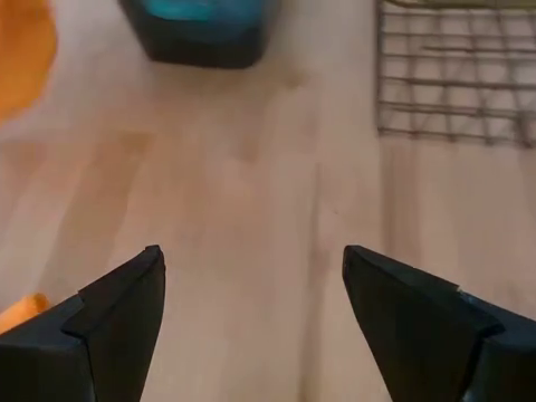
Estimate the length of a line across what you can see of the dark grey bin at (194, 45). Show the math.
Physical size ≈ 12.0 cm
Edge pixels: (135, 34), (267, 34)
Size in pixels = 267 − 135 = 132 px
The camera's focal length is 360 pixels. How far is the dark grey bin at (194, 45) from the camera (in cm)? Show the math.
Distance = focal length × physical size ÷ size in pixels = 360 × 12.0 ÷ 132 = 32.7 cm
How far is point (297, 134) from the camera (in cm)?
29.0
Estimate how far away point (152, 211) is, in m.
0.274
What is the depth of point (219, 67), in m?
0.337
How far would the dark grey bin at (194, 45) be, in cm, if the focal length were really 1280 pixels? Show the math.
Distance = focal length × physical size ÷ size in pixels = 1280 × 12.0 ÷ 132 = 116.4 cm
